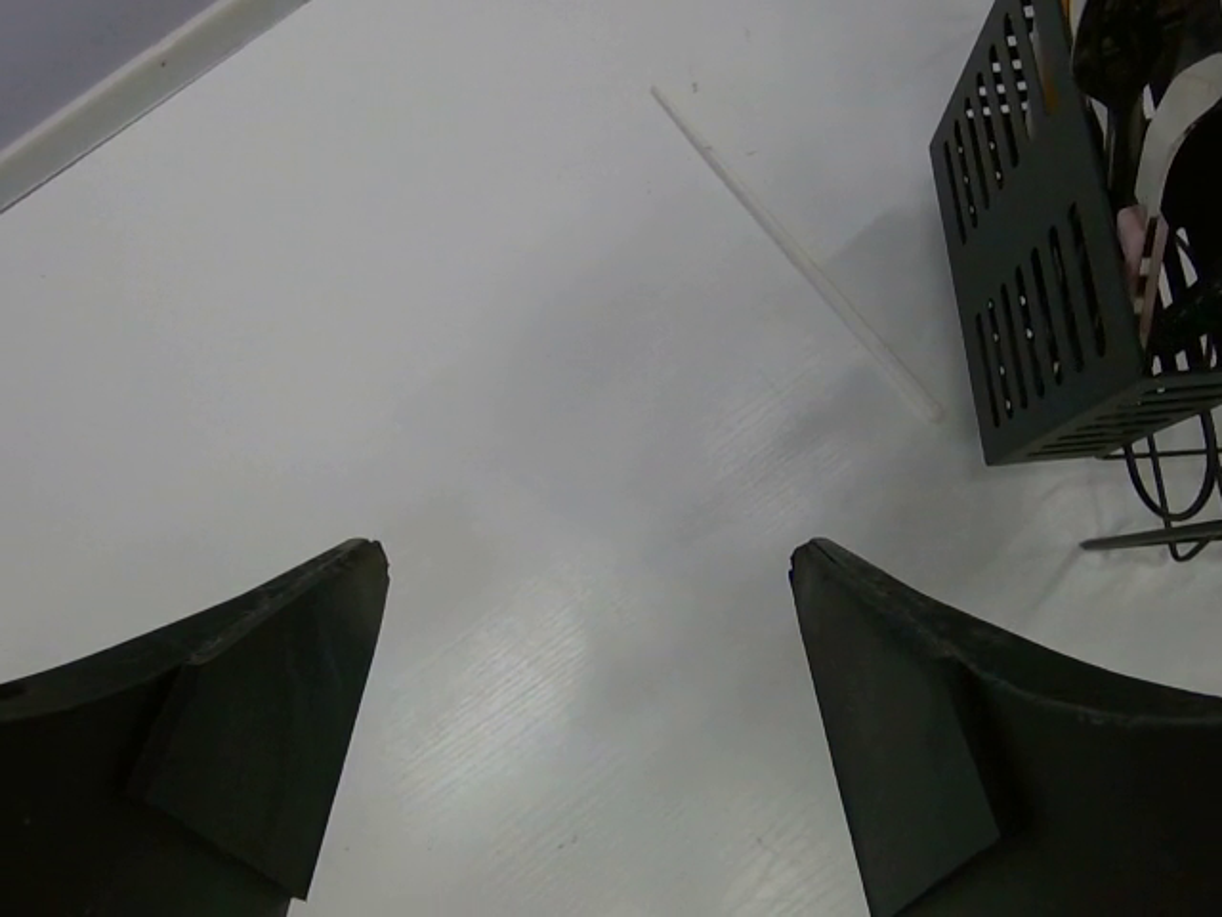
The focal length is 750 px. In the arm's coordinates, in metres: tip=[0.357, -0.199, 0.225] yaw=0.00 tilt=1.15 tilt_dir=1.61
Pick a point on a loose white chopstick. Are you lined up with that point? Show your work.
Loose white chopstick: pixel (793, 249)
Where the gripper would land if lowered straight down: (644, 617)
Gap right in the image ≈ 0.079 m
Gap up in the image ≈ 0.184 m
Image right, in the arm's axes = (cos(yaw), sin(yaw)) = (cos(0.00), sin(0.00)) = (1.000, 0.000)
Image up, in the arm's axes = (-sin(yaw), cos(yaw)) = (0.000, 1.000)
Move = gap right × image right + gap up × image up = 0.079 × (1.000, 0.000) + 0.184 × (0.000, 1.000) = (0.079, 0.184) m
New position = tip + move = (0.357, -0.199) + (0.079, 0.184) = (0.436, -0.015) m
Distance to move = √(0.079² + 0.184²) = 0.200 m
Lined up (within 0.02 m)? 0.200 ≥ 0.02, so no
